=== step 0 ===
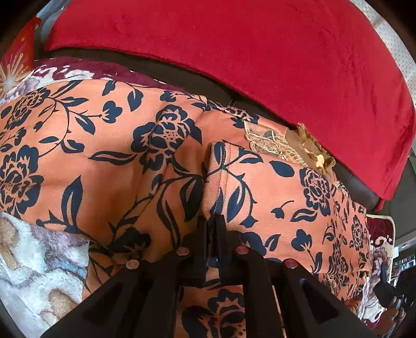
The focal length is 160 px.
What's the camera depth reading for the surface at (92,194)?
4in
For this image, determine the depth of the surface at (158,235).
4in
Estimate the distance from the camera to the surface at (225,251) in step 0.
3in
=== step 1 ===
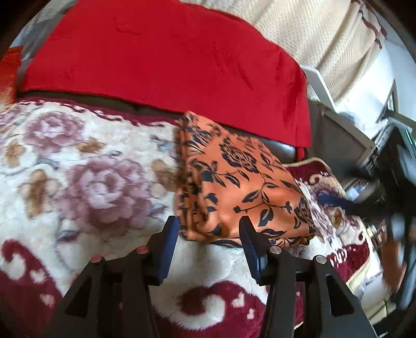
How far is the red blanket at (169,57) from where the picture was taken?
14in
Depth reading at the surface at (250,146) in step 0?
7in
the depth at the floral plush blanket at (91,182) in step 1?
7in
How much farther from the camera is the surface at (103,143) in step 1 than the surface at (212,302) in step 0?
5in
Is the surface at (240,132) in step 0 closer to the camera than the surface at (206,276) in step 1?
nope
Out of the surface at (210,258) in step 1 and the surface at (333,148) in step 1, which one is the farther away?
the surface at (333,148) in step 1
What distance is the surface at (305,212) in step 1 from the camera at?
9in
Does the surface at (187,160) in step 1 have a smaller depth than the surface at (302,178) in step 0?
nope
